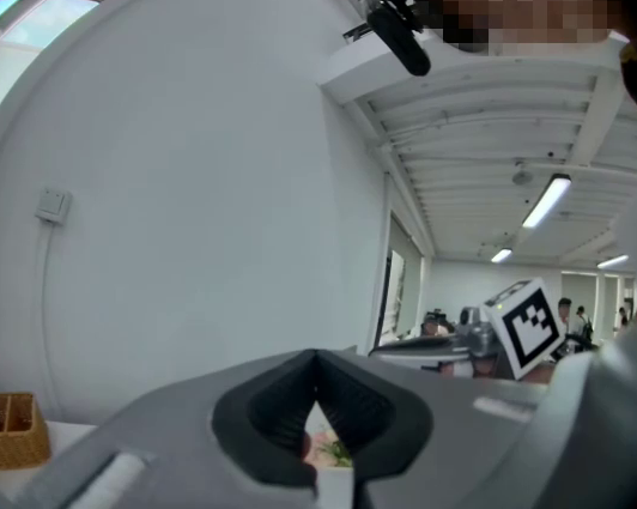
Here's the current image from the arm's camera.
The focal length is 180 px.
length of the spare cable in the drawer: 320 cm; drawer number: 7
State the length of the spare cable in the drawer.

320 cm

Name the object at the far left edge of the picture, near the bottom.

It is a brown woven basket.

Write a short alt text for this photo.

A wide-angle view past dark gripper jaws into a white room with ceiling lights and a few people in the background.

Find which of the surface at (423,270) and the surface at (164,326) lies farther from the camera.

Of the surface at (423,270) and the surface at (164,326), the one farther from the camera is the surface at (423,270).

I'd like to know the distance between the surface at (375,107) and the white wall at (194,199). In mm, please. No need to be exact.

The 3D distance between the surface at (375,107) and the white wall at (194,199) comes to 1561 mm.

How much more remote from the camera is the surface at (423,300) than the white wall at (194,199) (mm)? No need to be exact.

Along the optical axis, the surface at (423,300) is offset behind the white wall at (194,199) by 4046 mm.

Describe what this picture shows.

Dark gripper jaws fill the bottom centre in front of a large white wall, with a black-and-white patterned marker cube, people and lit ceiling lamps in the room to the right.

